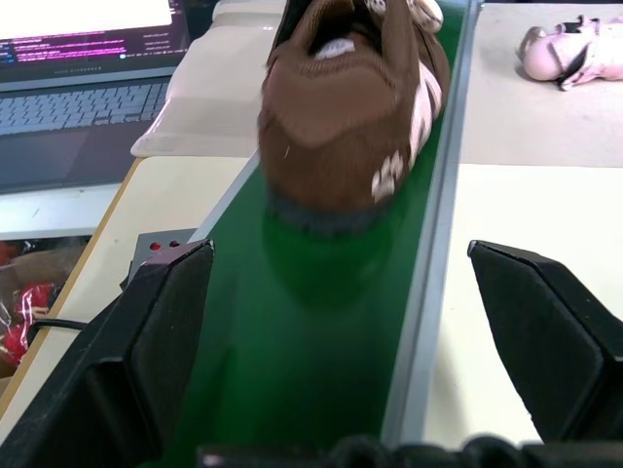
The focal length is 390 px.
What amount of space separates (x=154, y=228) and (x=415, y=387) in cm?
19.2

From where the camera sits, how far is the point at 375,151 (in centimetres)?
13.8

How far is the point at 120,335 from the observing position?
62 millimetres

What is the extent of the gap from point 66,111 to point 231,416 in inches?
20.45

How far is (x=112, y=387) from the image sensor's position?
60 millimetres

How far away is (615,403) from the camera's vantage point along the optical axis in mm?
62

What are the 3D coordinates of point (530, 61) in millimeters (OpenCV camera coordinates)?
(217, -171, 375)

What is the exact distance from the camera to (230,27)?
0.46 m

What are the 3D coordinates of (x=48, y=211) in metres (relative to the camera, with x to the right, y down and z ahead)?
(-0.252, -0.023, 0.367)

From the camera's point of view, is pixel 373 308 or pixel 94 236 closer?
pixel 373 308

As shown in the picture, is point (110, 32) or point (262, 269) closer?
point (262, 269)

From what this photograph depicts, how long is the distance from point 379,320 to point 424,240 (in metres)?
0.04

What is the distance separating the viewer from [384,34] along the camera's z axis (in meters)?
0.14

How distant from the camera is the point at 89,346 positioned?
0.06 m

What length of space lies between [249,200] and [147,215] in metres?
0.12

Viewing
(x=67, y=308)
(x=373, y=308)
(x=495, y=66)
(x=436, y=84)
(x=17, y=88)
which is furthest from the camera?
(x=17, y=88)

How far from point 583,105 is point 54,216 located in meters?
0.50

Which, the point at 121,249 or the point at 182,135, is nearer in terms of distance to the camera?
the point at 121,249

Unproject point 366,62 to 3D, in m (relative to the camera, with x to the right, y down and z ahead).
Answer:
(0.019, -0.059, 0.130)

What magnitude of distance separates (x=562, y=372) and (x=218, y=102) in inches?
12.90

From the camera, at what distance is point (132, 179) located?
282 millimetres

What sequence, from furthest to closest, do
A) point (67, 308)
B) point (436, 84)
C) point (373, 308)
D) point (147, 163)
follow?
point (147, 163) → point (67, 308) → point (436, 84) → point (373, 308)

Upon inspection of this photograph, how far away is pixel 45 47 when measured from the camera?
1.620 ft
